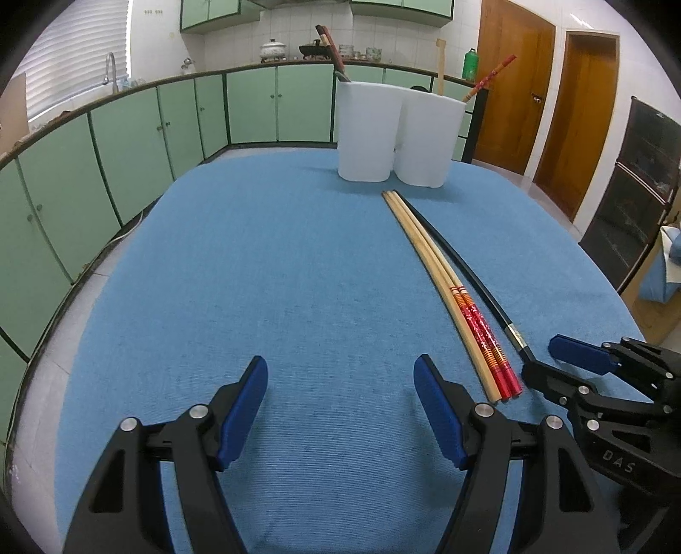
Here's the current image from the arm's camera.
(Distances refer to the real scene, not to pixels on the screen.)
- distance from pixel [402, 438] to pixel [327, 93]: 2.177 metres
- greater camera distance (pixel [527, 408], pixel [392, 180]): pixel [392, 180]
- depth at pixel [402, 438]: 0.111 metres
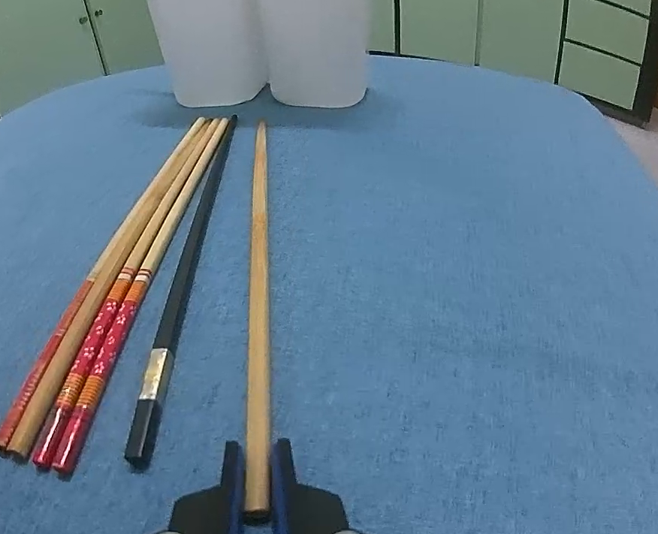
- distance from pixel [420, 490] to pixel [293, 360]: 0.059 metres
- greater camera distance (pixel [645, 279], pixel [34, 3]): pixel [34, 3]
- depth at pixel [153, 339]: 0.154 metres
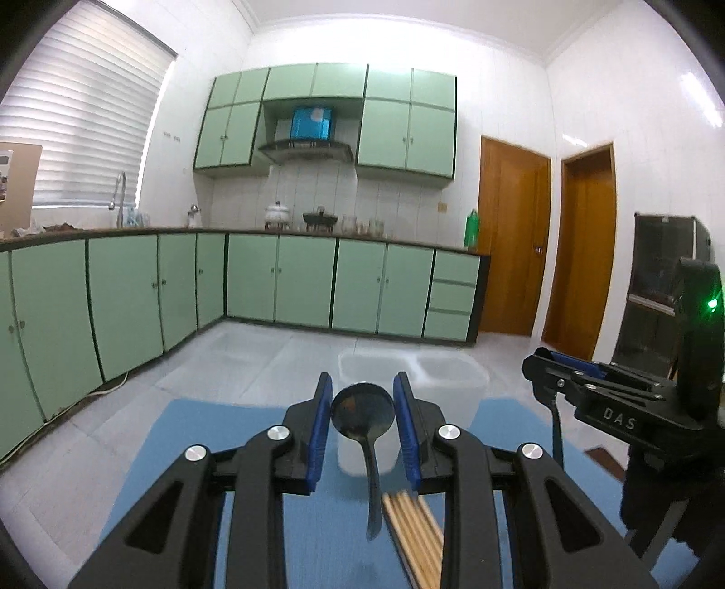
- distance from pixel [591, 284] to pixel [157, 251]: 3.360 metres
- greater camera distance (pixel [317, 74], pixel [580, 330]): pixel [580, 330]
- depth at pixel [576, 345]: 2.101 metres
